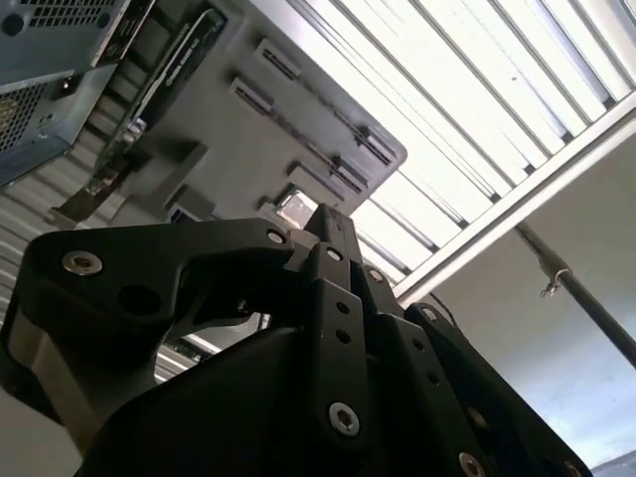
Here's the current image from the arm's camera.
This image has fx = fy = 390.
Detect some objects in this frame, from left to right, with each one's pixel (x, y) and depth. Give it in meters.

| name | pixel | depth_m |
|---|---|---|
| gray metal computer case | [37, 124] | 0.299 |
| gray metal computer case | [41, 40] | 0.201 |
| small silver metal part | [78, 262] | 0.070 |
| small silver metal part | [127, 137] | 0.282 |
| small silver metal part | [273, 236] | 0.113 |
| small silver metal part | [343, 418] | 0.063 |
| small silver metal part | [553, 287] | 0.541 |

